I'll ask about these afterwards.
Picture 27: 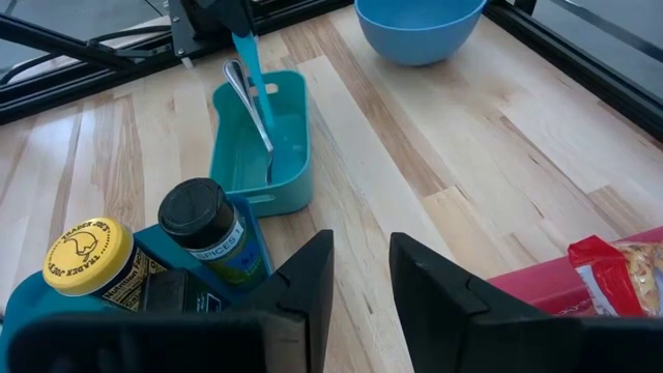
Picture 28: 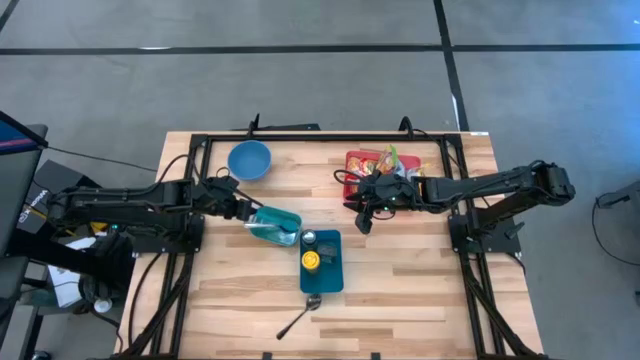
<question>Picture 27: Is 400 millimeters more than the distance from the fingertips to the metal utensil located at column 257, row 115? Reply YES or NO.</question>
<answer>YES</answer>
